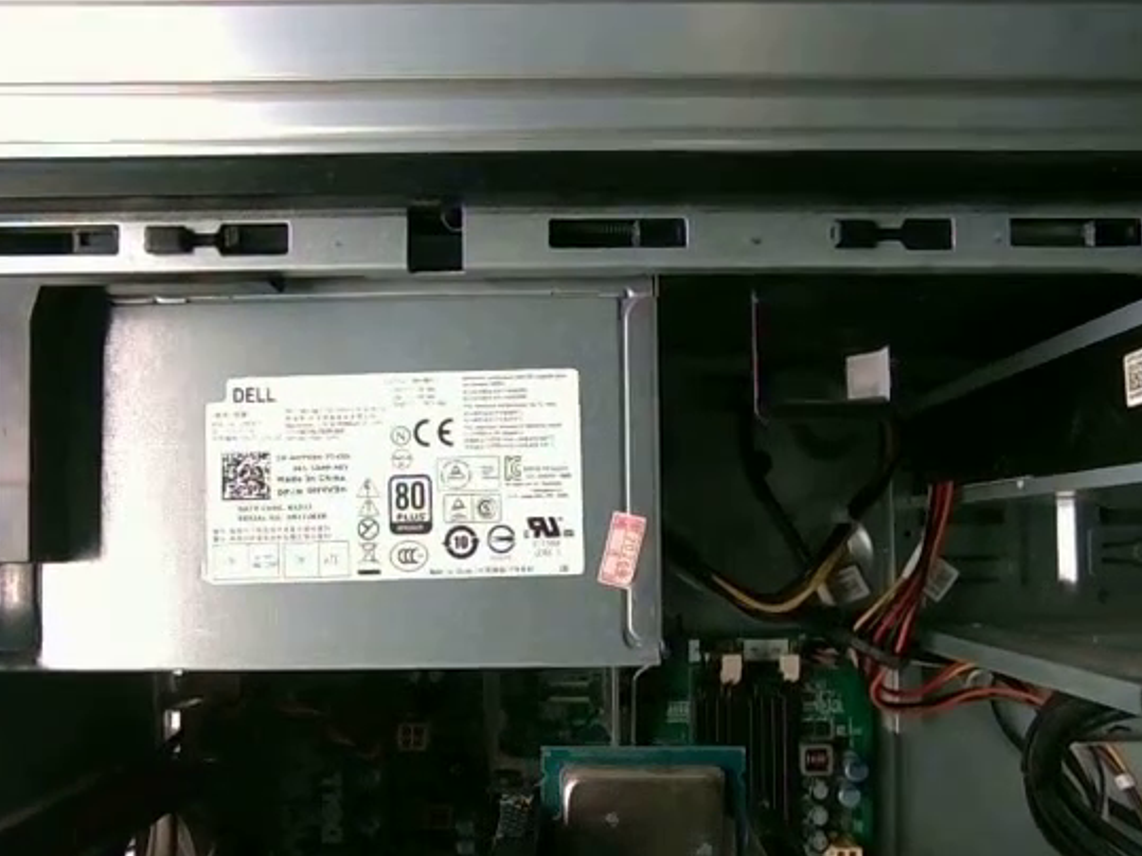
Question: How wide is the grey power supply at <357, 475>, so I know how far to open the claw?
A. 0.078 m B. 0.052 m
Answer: A.

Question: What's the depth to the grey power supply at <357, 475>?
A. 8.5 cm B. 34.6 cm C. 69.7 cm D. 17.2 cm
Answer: D.

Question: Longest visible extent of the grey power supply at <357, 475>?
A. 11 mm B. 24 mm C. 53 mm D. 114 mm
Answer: D.

